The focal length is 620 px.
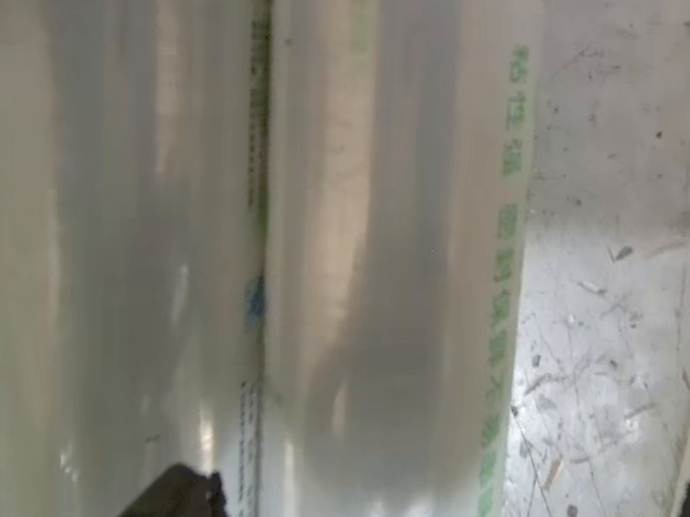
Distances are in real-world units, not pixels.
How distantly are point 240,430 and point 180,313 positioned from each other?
26 mm

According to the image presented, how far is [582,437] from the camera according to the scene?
6.23 inches

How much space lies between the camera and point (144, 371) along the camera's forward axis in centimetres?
10.6

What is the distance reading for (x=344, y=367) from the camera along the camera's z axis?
10.5cm

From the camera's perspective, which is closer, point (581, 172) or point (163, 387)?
point (163, 387)

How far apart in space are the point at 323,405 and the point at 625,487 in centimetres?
9.9

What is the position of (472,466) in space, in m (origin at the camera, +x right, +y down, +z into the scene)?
(0.023, 0.033, 0.111)

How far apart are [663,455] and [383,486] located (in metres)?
0.092

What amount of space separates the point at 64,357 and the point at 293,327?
0.109ft

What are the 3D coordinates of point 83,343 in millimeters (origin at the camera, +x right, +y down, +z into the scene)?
(-38, 11, 103)

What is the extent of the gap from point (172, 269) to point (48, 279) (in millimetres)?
16

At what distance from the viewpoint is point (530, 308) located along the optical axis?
148 millimetres

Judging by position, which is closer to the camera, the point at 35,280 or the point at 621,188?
the point at 35,280

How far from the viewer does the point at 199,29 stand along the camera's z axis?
9.4 centimetres

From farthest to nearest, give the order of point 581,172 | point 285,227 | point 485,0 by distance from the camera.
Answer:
point 581,172 → point 285,227 → point 485,0

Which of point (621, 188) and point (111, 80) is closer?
point (111, 80)

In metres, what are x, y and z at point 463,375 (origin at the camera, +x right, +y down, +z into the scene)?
(0.020, 0.018, 0.104)

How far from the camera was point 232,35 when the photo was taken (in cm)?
9.7

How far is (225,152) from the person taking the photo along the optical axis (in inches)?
4.04

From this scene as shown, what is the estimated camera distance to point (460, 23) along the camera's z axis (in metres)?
0.085

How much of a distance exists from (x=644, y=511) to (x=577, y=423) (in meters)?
0.032

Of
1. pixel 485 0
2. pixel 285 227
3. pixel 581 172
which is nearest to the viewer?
pixel 485 0

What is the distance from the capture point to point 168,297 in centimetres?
10.5
